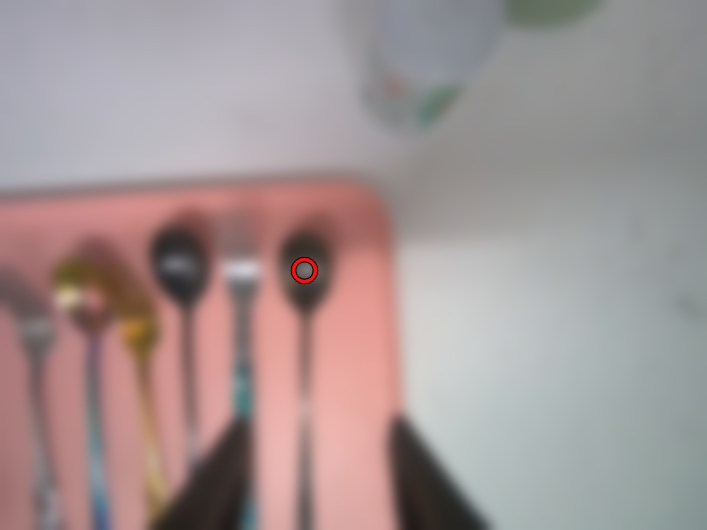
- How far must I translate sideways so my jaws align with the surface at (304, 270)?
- For the surface at (304, 270): 11 mm left.
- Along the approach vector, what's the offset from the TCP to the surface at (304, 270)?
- 109 mm more.
